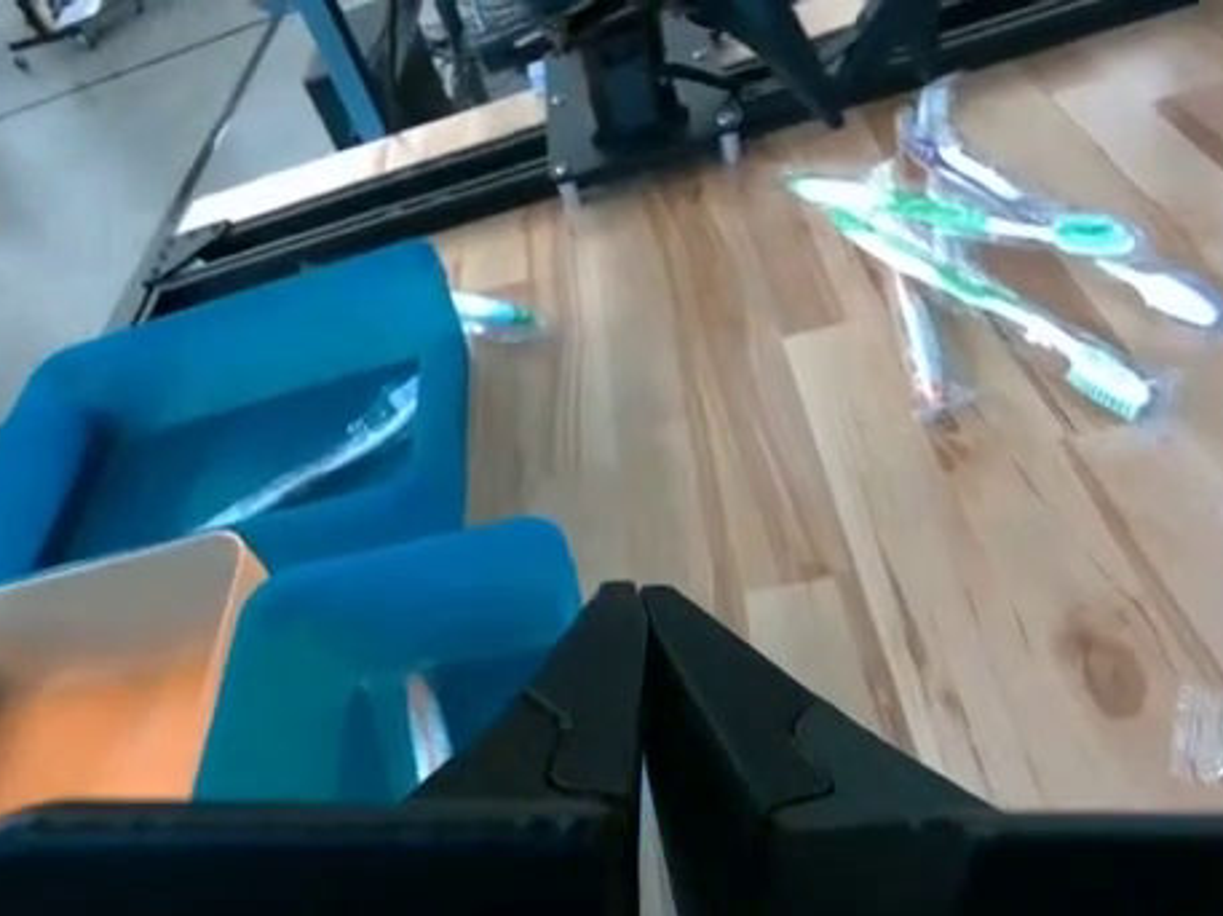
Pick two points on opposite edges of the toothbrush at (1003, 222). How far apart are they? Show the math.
Real size ~ 16.9 cm
Opposite edges: (803, 196), (1137, 241)
Apparent size = sqrt((1137 - 803)**2 + (241 - 196)**2) = 337 px
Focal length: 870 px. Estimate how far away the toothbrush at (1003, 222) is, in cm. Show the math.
Distance = focal length * real size / apparent size = 870 * 16.9 / 337 = 43.6 cm
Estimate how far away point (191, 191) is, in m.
3.256
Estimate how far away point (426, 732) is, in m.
0.315
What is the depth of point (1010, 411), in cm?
35.4
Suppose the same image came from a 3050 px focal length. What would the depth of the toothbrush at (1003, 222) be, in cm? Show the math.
Distance = focal length * real size / apparent size = 3050 * 16.9 / 337 = 153.0 cm
